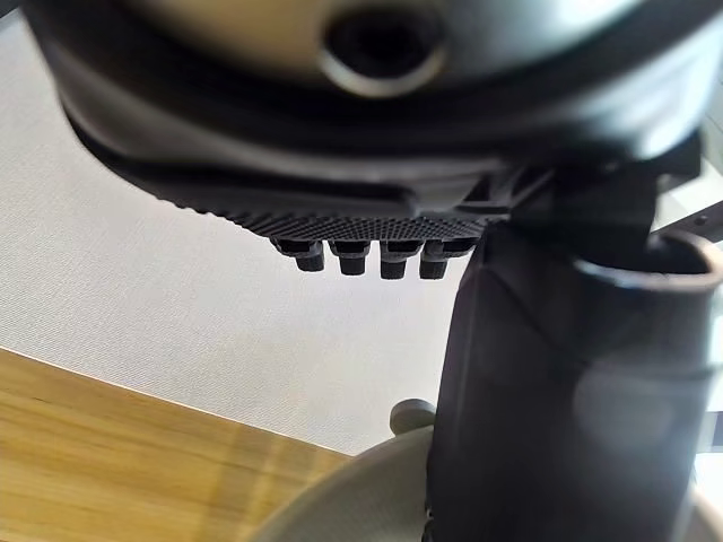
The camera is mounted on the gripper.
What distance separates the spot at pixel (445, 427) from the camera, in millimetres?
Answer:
60 mm
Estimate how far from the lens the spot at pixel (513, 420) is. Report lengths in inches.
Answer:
2.0 in
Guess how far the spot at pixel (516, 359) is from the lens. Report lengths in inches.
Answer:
2.0 in
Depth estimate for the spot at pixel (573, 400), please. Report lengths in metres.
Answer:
0.045 m
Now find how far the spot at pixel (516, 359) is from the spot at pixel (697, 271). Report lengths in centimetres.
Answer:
2.6 cm
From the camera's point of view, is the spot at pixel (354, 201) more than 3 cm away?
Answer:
yes
